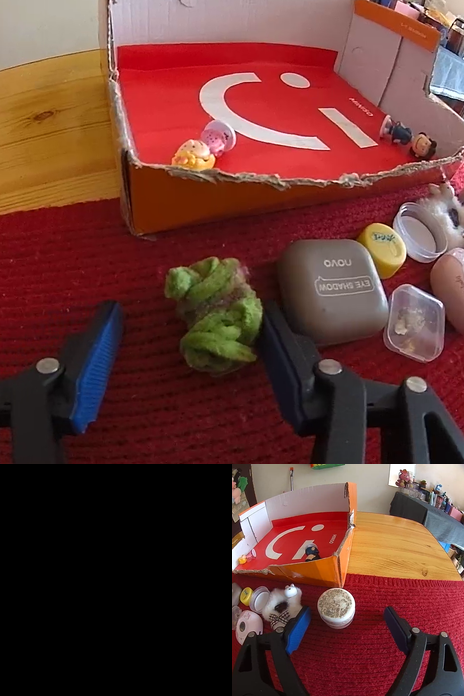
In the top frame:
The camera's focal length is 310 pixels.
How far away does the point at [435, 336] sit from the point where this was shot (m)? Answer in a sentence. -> The range from the camera to the point at [435, 336] is 0.12m.
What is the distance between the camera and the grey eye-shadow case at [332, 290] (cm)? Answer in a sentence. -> In this image, the depth of the grey eye-shadow case at [332, 290] is roughly 12cm.
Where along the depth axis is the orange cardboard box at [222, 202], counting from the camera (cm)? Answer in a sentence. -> The orange cardboard box at [222, 202] sits 13cm from the camera.
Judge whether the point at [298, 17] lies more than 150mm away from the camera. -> yes
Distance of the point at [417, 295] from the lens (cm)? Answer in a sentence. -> Looking through the camera, the point at [417, 295] is about 13cm away.
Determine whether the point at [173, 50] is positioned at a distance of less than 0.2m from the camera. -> no
